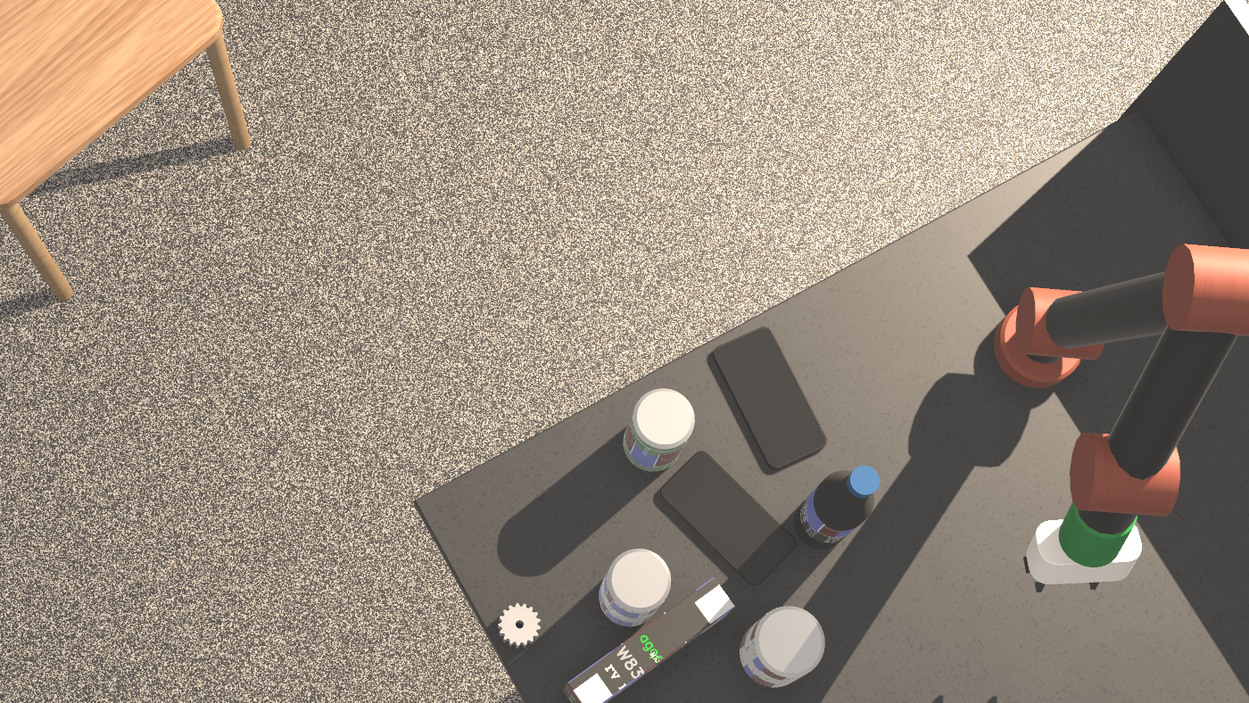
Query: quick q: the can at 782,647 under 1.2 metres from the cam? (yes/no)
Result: no
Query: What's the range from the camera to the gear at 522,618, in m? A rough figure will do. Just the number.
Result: 2.0
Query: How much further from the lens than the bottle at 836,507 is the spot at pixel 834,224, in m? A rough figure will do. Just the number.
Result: 1.2
